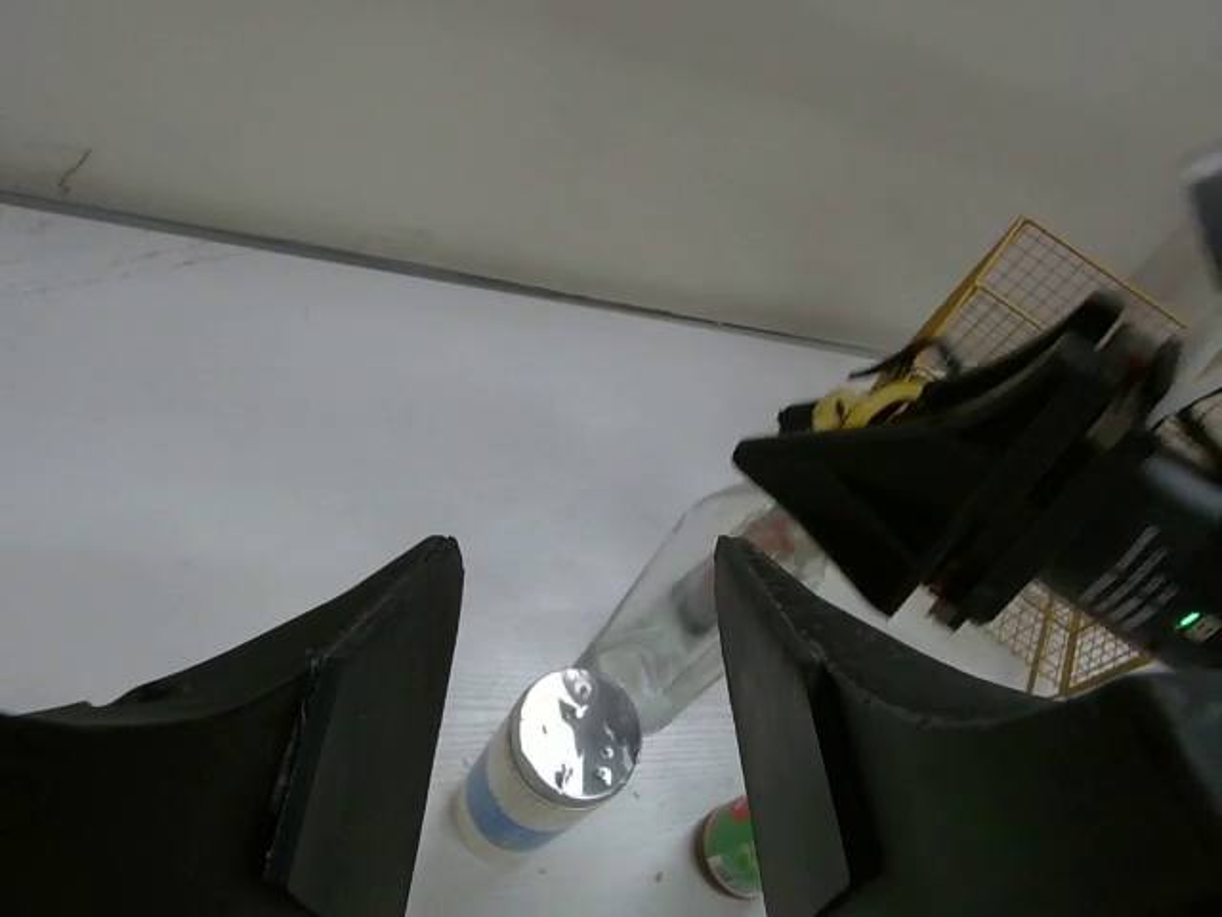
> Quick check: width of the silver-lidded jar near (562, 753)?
I'd say 54 millimetres.
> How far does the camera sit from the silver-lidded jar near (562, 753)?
About 306 millimetres.
